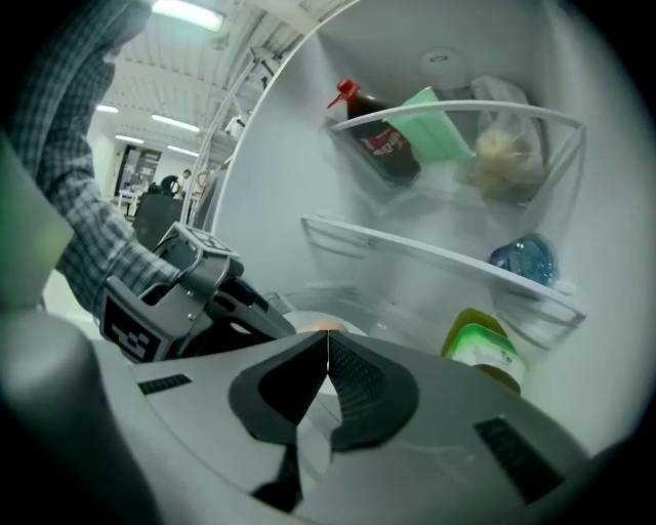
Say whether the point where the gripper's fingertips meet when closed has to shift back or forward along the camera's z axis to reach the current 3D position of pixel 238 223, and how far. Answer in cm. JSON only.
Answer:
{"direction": "forward", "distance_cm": 11.2}

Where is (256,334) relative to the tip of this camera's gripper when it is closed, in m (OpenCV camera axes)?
(-0.066, 0.024, 0.035)

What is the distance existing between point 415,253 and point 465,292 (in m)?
0.16

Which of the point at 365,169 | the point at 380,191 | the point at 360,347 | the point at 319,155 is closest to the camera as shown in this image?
the point at 360,347

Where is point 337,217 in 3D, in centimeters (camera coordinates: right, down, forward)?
(2.2, -9.8, 35.6)

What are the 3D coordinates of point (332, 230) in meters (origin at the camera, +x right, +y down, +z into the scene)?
(0.010, -0.068, 0.355)

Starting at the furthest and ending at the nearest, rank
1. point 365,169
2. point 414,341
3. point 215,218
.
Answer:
point 365,169 → point 414,341 → point 215,218

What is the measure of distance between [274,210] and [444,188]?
434 millimetres

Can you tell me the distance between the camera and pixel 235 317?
0.13m

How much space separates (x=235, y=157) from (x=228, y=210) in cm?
8.0

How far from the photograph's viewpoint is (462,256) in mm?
114

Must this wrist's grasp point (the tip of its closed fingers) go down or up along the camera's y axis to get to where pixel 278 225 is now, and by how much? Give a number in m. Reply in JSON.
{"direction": "up", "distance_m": 0.115}

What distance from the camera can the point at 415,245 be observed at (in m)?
0.14

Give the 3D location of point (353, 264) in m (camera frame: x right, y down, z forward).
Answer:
(0.073, 0.013, 0.455)

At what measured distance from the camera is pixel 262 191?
228 millimetres

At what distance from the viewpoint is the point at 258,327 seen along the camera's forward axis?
140 mm

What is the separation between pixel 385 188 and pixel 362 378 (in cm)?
49.7

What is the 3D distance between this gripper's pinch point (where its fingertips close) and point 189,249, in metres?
0.14

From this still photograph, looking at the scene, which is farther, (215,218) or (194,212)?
(194,212)

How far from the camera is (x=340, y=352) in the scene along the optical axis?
8.9cm

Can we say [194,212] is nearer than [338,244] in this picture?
No

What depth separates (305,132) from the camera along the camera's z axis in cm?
23.6

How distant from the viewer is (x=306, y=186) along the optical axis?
27.7cm

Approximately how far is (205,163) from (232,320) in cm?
189.8

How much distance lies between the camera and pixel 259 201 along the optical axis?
23.1cm

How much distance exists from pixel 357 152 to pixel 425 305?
41.7 cm

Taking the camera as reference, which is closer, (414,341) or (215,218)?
(215,218)
